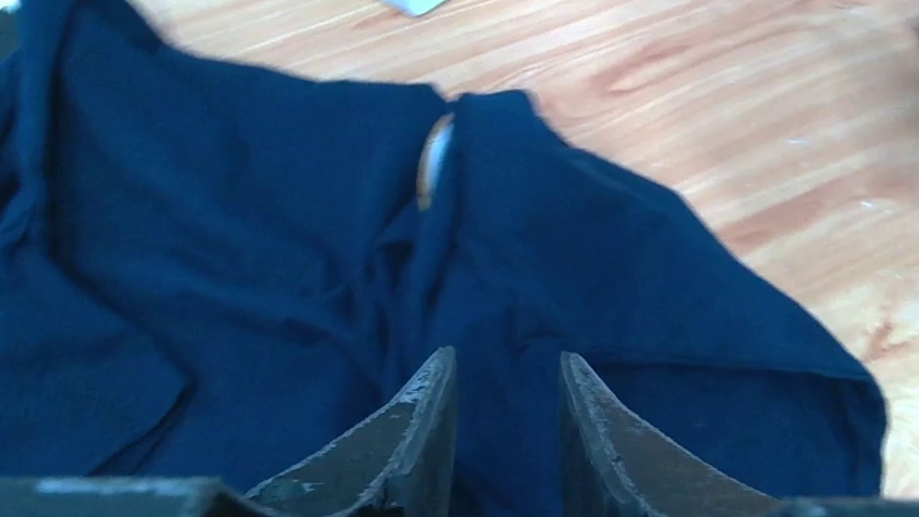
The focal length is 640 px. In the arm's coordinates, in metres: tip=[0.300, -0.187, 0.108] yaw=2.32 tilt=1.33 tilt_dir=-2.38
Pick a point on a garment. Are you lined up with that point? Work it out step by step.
Garment: at (171, 285)
Spot straight below the gripper: (513, 415)
Offset right in the picture ≈ -0.130 m
Offset up in the picture ≈ 0.055 m
Picture right, in the arm's axes = (cos(yaw), sin(yaw)) = (cos(2.32), sin(2.32)) = (-0.681, 0.732)
Picture up, in the arm's axes = (-sin(yaw), cos(yaw)) = (-0.732, -0.681)
Move = offset right × picture right + offset up × picture up = -0.130 × (-0.681, 0.732) + 0.055 × (-0.732, -0.681) = (0.048, -0.133) m
Goal = tip + move = (0.300, -0.187) + (0.048, -0.133) = (0.348, -0.320) m
Length of the move = √(0.048² + (-0.133)²) = 0.141 m
Lined up (within 0.02 m)? 0.141 ≥ 0.02, so no
